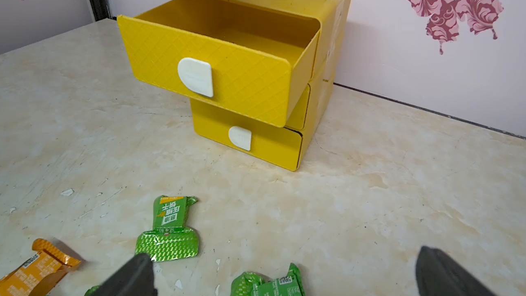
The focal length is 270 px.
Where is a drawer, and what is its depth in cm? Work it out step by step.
Pixel: (270, 143)
Edges: (192, 116), (299, 153)
Size in pixels = sqrt((299 - 192)^2 + (153 - 116)^2) = 113 px
Physical size: about 18.0 cm
Distance = focal length * physical size / size in pixels = 270 * 18.0 / 113 = 43.0 cm
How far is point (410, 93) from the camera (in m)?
0.638
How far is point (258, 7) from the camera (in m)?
0.317
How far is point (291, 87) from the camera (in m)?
0.246
